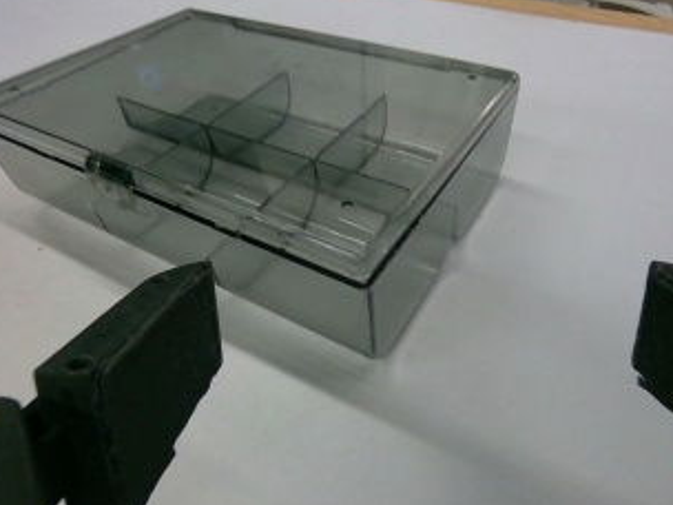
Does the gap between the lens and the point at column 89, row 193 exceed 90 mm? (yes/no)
yes
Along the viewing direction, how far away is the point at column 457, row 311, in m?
0.166 m
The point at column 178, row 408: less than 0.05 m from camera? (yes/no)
no
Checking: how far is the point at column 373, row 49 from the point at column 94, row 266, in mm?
149 mm
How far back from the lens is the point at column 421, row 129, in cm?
22.4 cm
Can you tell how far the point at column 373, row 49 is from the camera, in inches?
8.5 in
